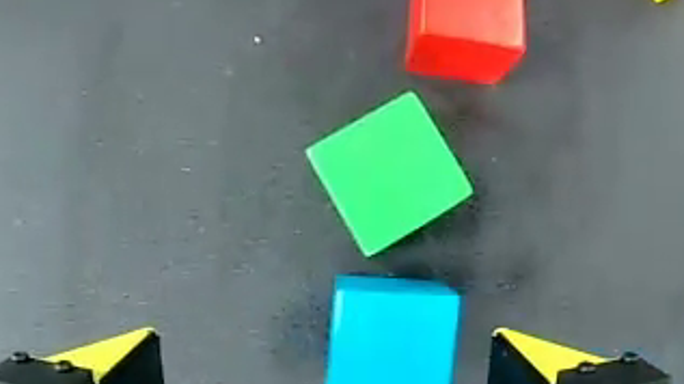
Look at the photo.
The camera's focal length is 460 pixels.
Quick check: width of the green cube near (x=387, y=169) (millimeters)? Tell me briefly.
29mm
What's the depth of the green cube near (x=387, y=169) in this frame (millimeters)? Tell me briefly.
Looks like 105mm.
